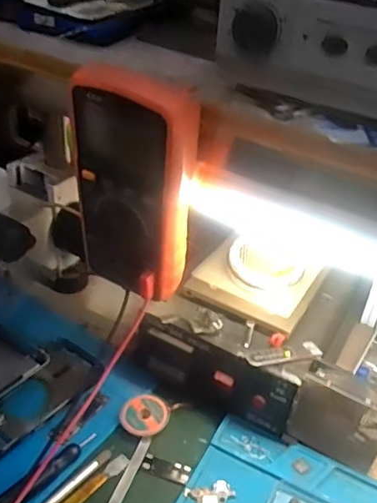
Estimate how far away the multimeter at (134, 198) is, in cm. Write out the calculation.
Edge pixels: (137, 73), (137, 295)
Physical size ~ 16.5 cm
Size in pixels = 295 - 73 = 222 px
Focal length ~ 530 px
Depth = focal length * physical size / size in pixels = 530 * 16.5 / 222 = 39.4 cm
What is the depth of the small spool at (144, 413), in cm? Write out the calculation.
Edge pixels: (118, 416), (170, 416)
Physical size ~ 4.8 cm
Size in pixels = 170 - 118 = 52 px
Depth = focal length * physical size / size in pixels = 530 * 4.8 / 52 = 48.9 cm
